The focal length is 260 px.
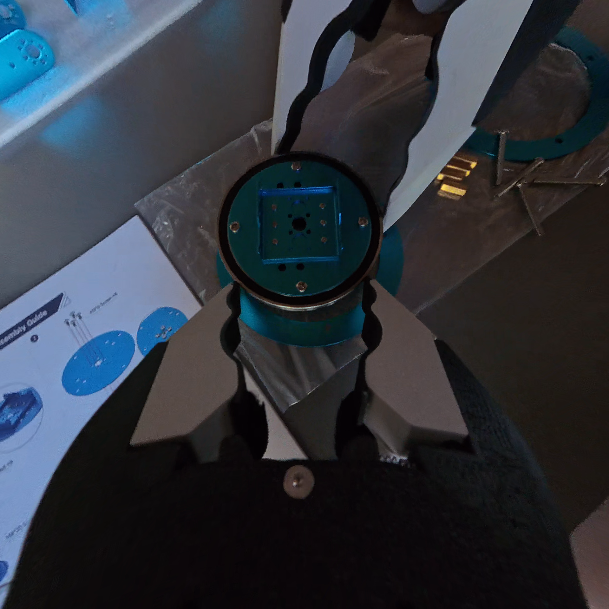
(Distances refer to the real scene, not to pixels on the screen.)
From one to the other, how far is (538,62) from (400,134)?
0.371ft

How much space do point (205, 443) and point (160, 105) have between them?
250 mm

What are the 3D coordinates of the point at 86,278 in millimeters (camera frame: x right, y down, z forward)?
(-150, -18, 176)

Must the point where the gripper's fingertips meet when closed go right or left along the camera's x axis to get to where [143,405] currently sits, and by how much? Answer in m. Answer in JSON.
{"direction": "left", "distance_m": 0.043}

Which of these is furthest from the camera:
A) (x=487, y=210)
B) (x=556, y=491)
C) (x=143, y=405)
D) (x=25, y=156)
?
(x=25, y=156)

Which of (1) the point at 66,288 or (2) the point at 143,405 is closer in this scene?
(2) the point at 143,405

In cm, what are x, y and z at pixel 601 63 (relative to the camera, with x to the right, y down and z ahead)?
(20.6, -16.7, 17.7)

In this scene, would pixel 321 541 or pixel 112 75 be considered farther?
pixel 112 75

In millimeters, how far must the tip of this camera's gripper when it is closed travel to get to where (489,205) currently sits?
131

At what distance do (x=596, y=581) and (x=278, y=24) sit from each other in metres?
0.41

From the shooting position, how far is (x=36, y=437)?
15.6cm

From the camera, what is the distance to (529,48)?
3.61 inches

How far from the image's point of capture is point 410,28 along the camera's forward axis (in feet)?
0.47

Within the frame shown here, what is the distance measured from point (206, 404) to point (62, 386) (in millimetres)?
159

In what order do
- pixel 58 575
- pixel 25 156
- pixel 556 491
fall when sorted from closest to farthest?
pixel 58 575
pixel 556 491
pixel 25 156

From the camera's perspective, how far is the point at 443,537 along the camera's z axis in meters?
0.04

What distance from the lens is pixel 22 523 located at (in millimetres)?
146

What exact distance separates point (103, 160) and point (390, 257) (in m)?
0.22

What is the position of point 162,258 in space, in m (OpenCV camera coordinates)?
(-0.097, -0.032, 0.175)

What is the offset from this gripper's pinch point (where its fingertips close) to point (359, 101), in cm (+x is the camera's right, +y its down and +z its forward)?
(4.0, -13.4, 3.5)

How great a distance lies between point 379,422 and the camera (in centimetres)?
6.9

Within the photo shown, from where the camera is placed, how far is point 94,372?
6.40 inches

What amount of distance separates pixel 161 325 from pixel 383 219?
153 mm

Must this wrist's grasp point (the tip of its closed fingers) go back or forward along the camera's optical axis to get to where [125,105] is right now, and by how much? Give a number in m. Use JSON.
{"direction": "forward", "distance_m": 0.049}

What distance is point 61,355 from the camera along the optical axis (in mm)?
166

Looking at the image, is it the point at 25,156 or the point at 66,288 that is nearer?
the point at 66,288

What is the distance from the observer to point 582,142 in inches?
6.54
